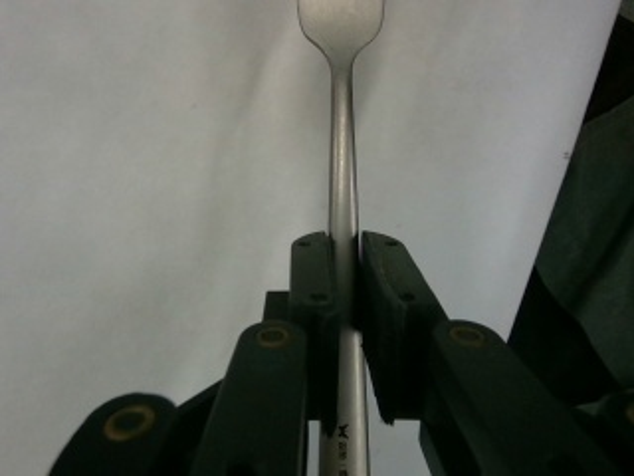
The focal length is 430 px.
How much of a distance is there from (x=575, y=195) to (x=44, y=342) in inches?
10.13

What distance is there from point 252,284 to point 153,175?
1.94 inches

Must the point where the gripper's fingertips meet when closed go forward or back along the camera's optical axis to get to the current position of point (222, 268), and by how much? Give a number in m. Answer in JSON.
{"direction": "forward", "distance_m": 0.032}

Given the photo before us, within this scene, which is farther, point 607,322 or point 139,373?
point 607,322

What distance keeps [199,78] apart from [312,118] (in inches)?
1.63

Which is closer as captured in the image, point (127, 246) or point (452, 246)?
point (127, 246)

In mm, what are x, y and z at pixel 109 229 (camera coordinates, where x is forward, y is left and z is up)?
(138, 67, 3)

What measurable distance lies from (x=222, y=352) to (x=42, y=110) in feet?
0.320

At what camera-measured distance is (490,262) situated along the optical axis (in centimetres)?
17.0

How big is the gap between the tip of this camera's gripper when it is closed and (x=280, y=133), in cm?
6.3

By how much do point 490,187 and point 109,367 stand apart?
0.501 feet

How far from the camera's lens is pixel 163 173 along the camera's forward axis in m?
0.143

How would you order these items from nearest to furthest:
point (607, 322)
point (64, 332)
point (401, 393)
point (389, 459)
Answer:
point (401, 393), point (64, 332), point (389, 459), point (607, 322)

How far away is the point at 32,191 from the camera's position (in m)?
0.133

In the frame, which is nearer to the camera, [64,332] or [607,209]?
[64,332]

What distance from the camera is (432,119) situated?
167 millimetres

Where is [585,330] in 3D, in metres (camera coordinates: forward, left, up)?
(0.228, -0.142, -0.049)

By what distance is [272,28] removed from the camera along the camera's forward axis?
0.154m

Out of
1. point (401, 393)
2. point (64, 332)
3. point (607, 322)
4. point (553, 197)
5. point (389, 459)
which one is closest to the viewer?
point (401, 393)

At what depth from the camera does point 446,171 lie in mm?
167

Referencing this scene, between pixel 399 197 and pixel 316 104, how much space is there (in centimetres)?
4.6

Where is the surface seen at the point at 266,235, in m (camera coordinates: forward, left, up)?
(0.150, 0.018, 0.001)

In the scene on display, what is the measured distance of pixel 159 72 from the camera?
0.473ft

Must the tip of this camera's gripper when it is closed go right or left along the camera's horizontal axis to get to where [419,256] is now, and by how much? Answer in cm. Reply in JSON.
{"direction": "right", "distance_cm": 3.1}

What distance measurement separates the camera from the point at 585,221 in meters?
0.237

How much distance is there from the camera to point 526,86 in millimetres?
178

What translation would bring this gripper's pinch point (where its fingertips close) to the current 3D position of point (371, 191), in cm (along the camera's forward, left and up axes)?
(4.6, -1.3, 2.5)
